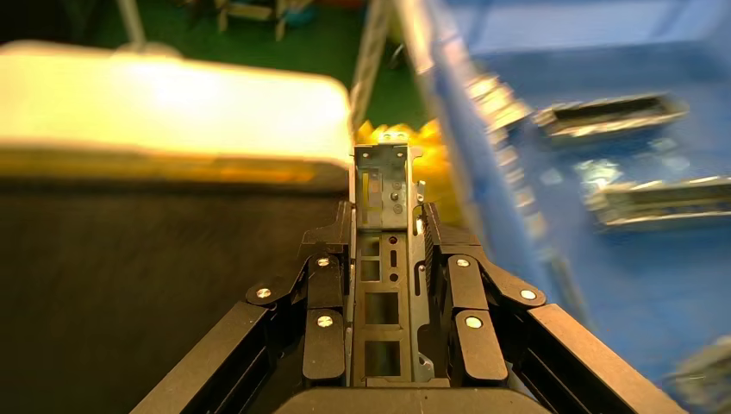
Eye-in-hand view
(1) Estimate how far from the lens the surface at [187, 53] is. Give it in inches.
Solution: 75.7 in
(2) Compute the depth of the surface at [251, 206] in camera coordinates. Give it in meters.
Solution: 0.548 m
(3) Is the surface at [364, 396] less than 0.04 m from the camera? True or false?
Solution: false
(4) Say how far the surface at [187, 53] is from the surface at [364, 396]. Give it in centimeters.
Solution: 224.4 cm
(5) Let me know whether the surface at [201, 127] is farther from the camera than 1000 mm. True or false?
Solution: false
